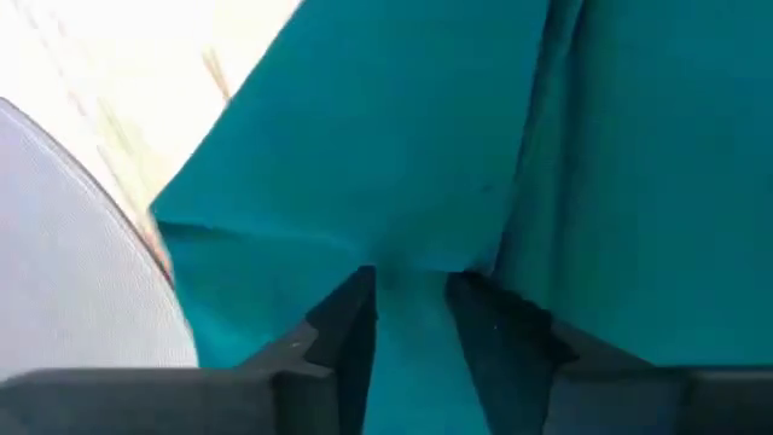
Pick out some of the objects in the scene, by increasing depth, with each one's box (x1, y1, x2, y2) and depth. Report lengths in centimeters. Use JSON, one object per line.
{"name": "teal cloth", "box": [152, 0, 773, 435], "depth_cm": 8.8}
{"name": "white round object", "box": [0, 99, 197, 379], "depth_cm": 11.7}

